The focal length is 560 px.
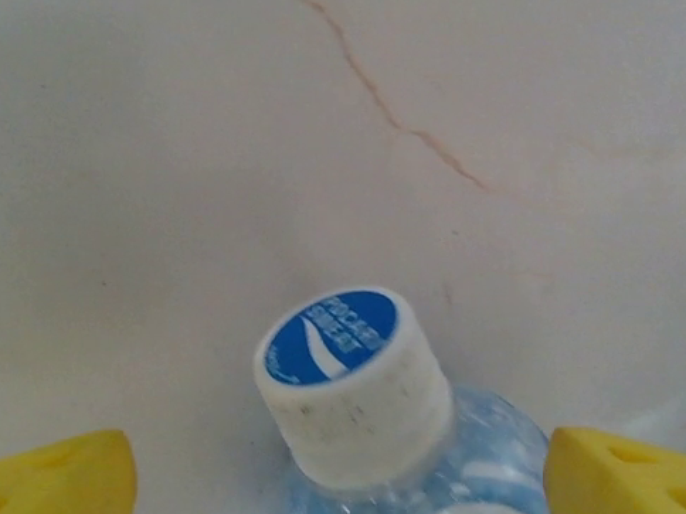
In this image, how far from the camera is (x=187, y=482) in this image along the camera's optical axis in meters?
0.13

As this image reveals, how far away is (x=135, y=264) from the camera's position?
10.8 centimetres

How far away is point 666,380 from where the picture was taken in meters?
0.21

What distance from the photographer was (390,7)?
11.8cm

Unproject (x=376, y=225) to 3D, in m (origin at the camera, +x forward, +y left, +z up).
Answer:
(0.131, -0.008, 0.007)

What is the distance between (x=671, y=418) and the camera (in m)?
0.22

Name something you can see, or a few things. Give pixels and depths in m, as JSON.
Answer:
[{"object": "blue cap", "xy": [349, 370], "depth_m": 0.090}]

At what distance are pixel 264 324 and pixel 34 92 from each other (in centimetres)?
6.4

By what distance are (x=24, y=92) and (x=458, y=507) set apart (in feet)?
0.35

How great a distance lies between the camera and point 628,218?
17.1cm

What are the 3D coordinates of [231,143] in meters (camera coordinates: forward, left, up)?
(0.110, 0.022, 0.023)

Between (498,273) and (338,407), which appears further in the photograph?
(498,273)

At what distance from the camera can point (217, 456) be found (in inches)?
5.09

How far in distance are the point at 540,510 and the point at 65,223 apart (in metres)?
0.11

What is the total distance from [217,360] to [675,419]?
18.7 cm

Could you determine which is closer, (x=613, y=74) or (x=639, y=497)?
(x=639, y=497)

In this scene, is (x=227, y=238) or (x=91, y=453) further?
(x=227, y=238)

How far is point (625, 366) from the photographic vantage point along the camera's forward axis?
193 mm
